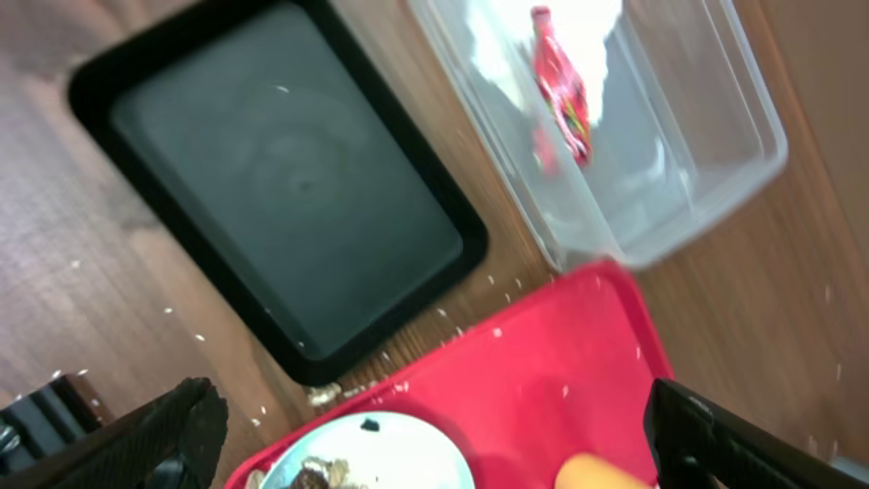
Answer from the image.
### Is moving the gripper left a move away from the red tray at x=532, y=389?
Yes

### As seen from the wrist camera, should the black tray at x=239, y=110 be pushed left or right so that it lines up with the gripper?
Right

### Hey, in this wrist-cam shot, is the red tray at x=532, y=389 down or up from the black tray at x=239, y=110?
Down

